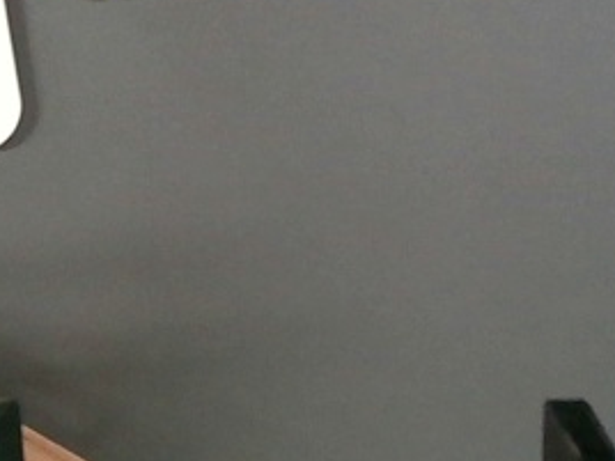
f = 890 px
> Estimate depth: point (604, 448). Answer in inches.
about 5.0 inches
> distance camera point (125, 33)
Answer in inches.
about 24.3 inches
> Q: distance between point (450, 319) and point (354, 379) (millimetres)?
about 87 millimetres
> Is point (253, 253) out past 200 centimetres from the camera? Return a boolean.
false
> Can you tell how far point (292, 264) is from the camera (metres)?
about 0.669 metres
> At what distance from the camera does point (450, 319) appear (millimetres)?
about 681 millimetres
